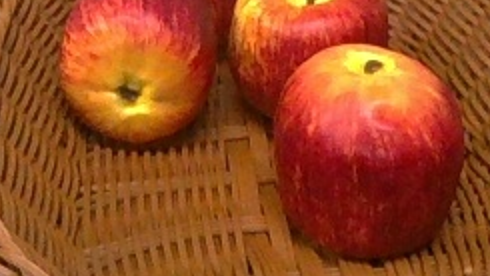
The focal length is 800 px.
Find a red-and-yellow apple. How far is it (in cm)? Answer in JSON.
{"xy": [371, 133], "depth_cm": 25.8}
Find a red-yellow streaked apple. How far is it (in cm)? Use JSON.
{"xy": [299, 9], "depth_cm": 33.0}
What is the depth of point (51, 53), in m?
0.356
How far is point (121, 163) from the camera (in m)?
0.331
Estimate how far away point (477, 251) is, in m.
0.286
